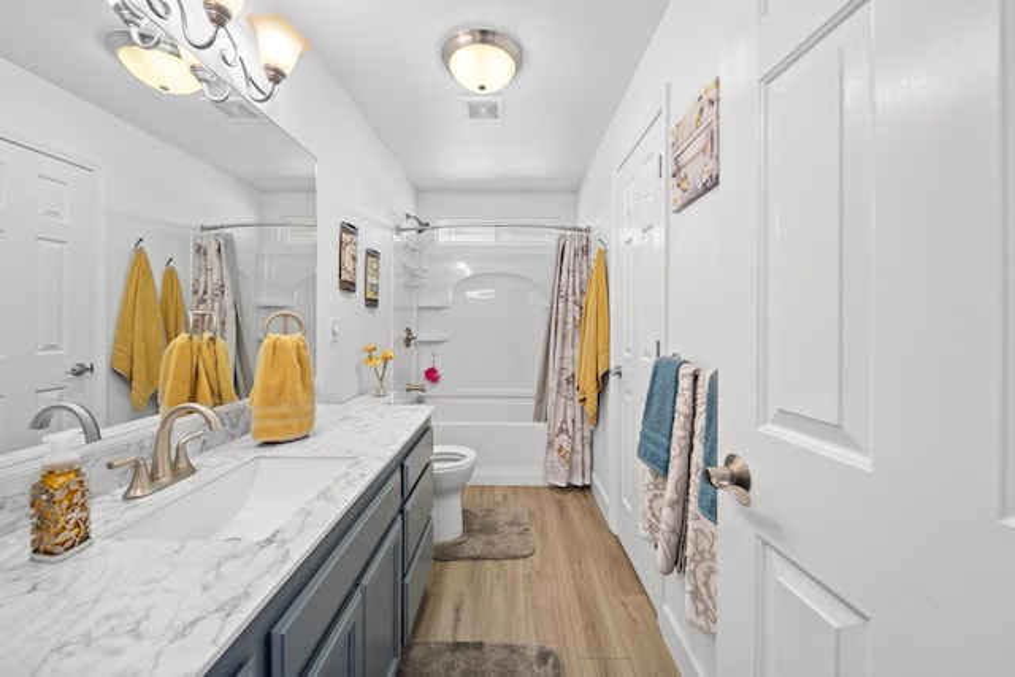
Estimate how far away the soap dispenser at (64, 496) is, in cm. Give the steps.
Edges: (58, 433), (61, 558)
Physical size ≈ 20.8 cm
Apparent size = sqrt((61 - 58)^2 + (558 - 433)^2) = 125 px
Focal length ≈ 410 px
Distance = focal length * physical size / apparent size = 410 * 20.8 / 125 = 68.2 cm
